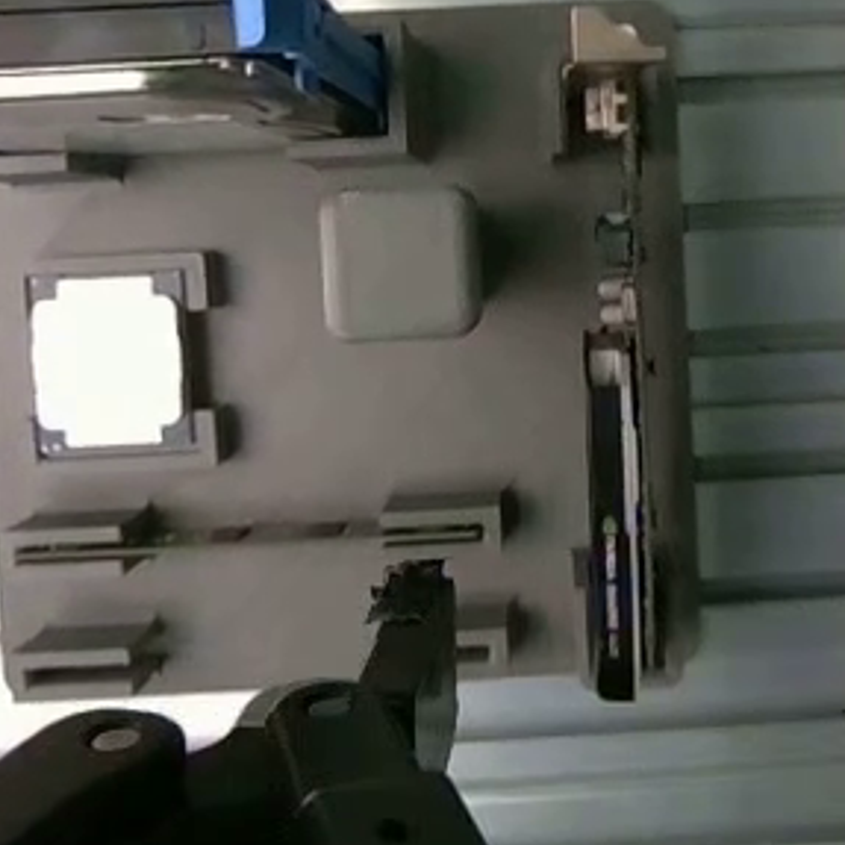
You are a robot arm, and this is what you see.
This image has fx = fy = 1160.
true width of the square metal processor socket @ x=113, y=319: 5 centimeters.
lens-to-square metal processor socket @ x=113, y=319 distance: 34 centimeters.
